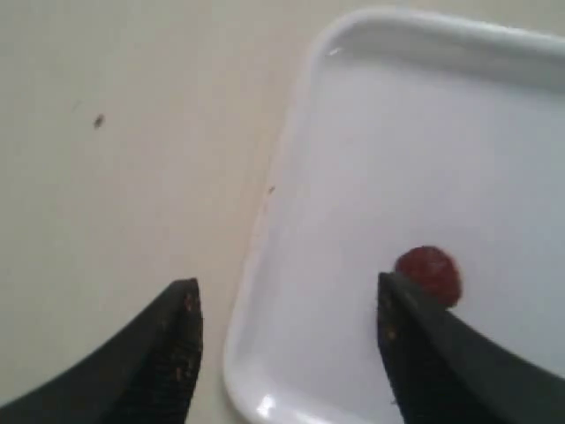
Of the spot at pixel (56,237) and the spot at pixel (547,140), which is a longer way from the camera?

the spot at pixel (56,237)

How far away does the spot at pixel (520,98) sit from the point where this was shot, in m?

around 0.181 m

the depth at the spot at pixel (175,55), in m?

around 0.224 m

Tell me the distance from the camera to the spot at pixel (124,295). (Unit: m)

around 0.240 m

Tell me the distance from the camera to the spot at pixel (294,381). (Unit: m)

around 0.213 m

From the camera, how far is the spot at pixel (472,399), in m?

around 0.064 m

